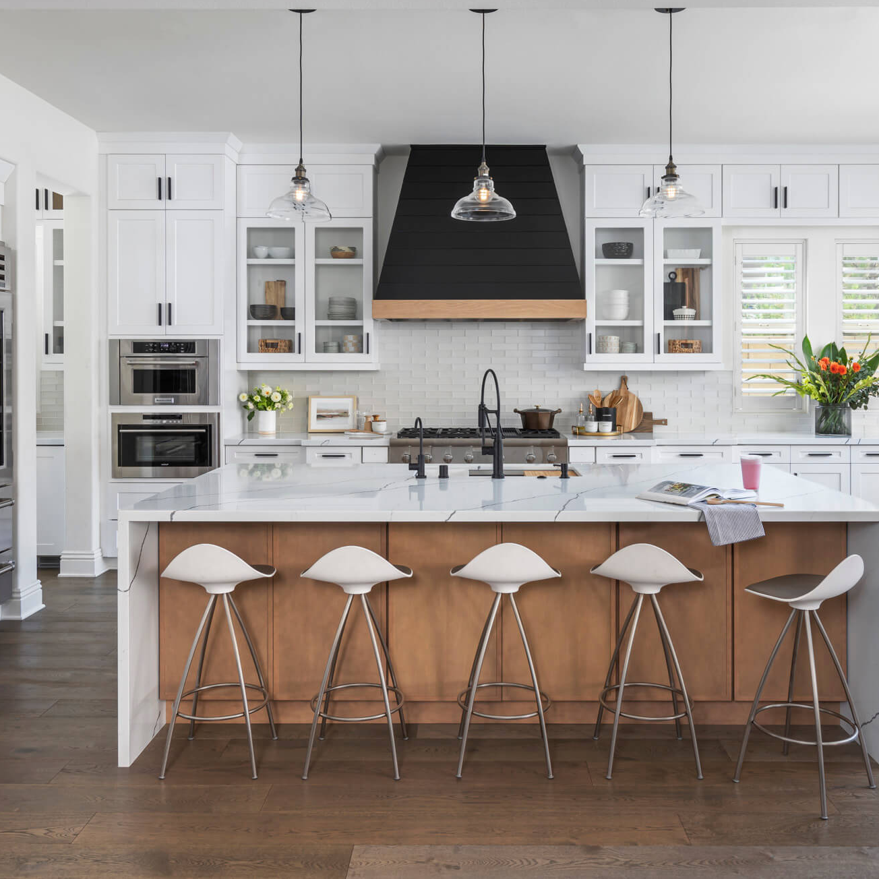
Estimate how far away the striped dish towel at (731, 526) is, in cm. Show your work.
Endpoints: (689, 505), (755, 505)
Physical span: about 23.0 cm
Apparent span = 755 - 689 = 66 px
Focal length: about 850 px
Depth = focal length * physical span / apparent span = 850 * 23.0 / 66 = 296.2 cm
